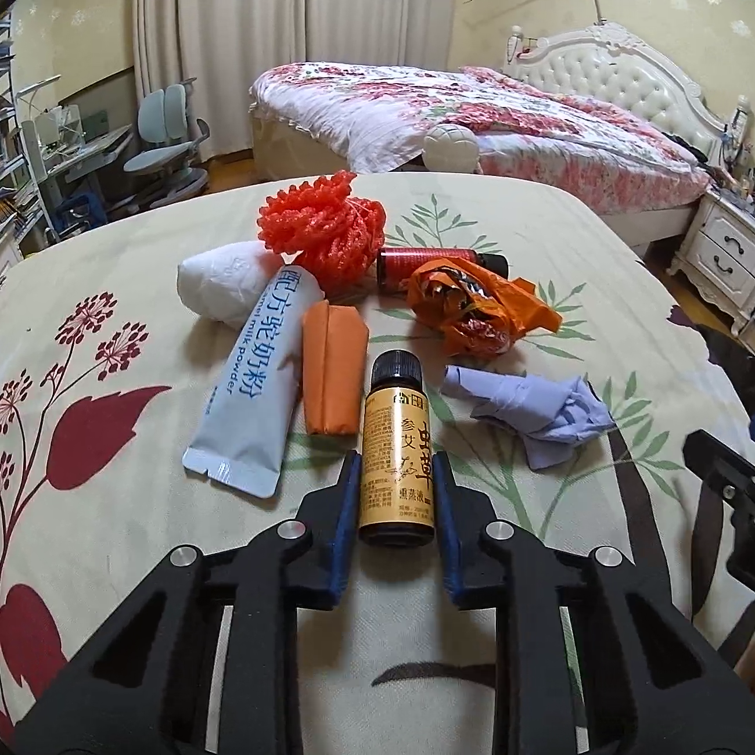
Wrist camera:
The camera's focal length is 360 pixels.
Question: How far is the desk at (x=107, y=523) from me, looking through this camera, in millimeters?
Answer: 100 mm

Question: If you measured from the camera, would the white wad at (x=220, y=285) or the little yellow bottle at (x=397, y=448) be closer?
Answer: the little yellow bottle

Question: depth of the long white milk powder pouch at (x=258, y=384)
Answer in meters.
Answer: 0.126 m

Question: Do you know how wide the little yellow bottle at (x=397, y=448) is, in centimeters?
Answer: 2.2 cm

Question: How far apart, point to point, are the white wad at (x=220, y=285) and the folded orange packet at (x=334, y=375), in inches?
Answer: 2.7 in

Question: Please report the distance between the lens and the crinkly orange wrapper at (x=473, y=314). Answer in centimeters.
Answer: 13.7 cm

